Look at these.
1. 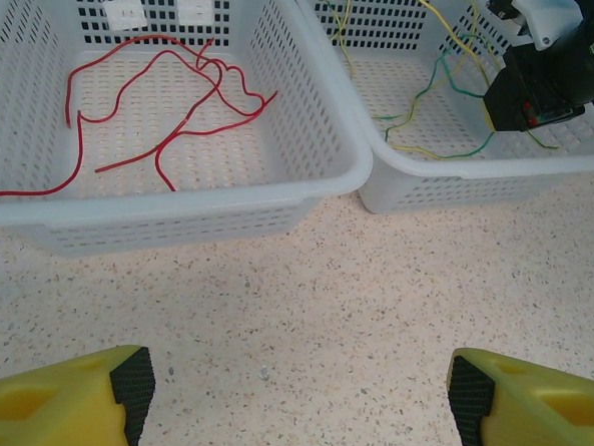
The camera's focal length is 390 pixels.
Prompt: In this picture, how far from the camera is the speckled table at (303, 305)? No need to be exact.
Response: 0.31 m

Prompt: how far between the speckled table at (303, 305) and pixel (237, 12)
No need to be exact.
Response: 0.35 m

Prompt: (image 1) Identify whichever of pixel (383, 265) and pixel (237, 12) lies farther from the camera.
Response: pixel (237, 12)

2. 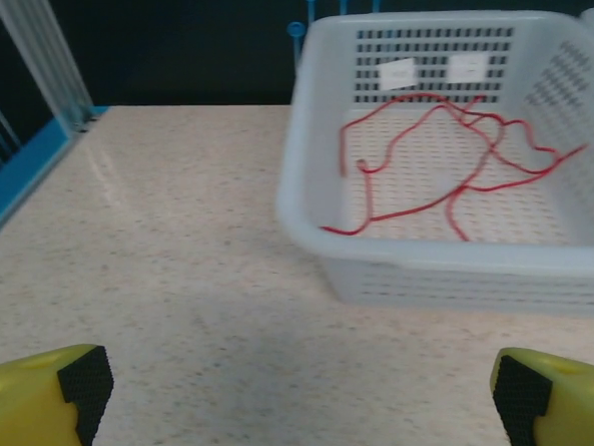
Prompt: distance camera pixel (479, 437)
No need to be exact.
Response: 0.22 m

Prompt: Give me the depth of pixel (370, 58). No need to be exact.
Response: 0.44 m

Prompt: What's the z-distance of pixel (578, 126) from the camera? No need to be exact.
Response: 0.34 m

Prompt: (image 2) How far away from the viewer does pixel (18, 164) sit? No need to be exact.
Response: 0.47 m

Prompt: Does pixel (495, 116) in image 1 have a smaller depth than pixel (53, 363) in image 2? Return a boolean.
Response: false

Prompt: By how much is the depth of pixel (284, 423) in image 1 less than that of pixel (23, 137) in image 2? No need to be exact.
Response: 0.22 m

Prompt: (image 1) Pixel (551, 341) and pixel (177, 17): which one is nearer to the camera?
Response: pixel (551, 341)

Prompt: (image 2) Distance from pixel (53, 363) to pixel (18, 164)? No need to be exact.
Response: 0.49 m

